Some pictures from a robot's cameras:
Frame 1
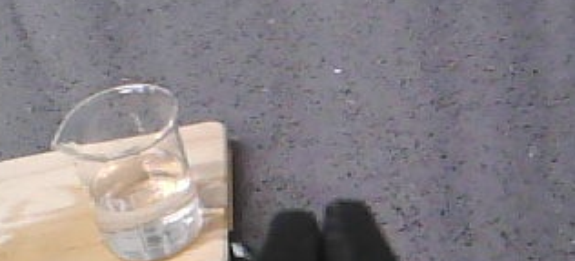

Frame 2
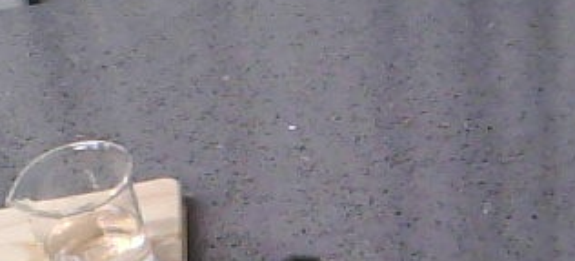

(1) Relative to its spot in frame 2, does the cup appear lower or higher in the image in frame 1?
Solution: Higher
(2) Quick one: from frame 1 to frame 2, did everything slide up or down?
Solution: Down
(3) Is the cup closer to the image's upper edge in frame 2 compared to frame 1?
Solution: No
